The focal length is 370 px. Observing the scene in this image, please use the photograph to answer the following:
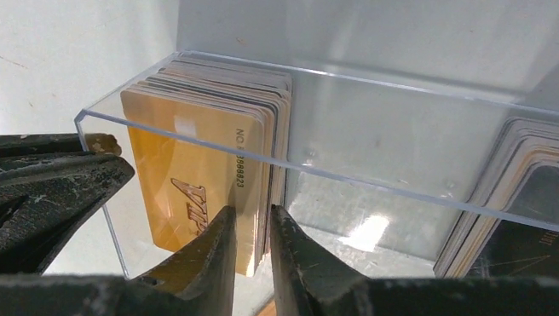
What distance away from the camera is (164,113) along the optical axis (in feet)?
0.42

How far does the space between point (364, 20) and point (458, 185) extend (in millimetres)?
79

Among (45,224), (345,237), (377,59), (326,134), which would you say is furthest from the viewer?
(345,237)

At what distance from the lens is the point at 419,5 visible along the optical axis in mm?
125

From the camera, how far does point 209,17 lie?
0.486 feet

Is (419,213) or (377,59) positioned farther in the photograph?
(419,213)

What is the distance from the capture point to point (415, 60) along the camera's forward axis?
13.5cm

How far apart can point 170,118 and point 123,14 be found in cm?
6.6

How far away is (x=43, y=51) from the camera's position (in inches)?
7.27

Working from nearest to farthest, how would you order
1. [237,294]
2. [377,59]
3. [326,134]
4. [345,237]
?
[377,59], [326,134], [345,237], [237,294]

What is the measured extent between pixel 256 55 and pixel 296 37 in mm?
19

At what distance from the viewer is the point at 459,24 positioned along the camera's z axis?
0.410 feet

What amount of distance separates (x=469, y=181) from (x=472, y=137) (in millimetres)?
21

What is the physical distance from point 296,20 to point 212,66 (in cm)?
3.8

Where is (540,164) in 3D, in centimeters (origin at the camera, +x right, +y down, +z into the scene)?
(7.6, 0.2, 11.1)

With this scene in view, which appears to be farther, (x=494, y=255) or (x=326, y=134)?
(x=326, y=134)

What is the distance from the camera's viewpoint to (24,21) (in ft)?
0.58

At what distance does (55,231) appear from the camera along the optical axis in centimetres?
12.1

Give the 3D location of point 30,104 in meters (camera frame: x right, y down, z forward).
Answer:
(-0.151, -0.033, 0.212)

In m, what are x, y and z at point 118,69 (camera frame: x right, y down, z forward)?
(-0.079, -0.044, 0.177)

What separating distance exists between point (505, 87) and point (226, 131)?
9.7 cm

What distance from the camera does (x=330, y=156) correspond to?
0.17m

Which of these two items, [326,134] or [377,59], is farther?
[326,134]
